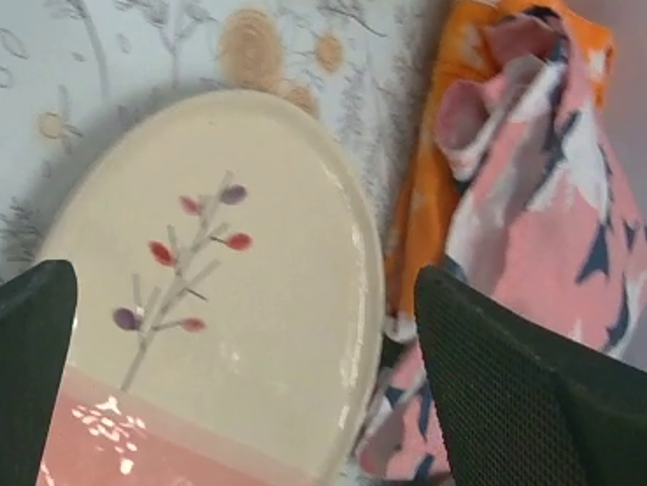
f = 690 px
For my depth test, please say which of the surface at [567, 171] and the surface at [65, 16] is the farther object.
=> surface at [567, 171]
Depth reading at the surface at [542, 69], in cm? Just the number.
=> 36.3
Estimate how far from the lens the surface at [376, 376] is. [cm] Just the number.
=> 37.6
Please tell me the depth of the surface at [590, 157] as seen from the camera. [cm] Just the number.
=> 40.4
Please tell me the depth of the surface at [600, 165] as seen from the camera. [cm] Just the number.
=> 42.1
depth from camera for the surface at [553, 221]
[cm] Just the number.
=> 38.2
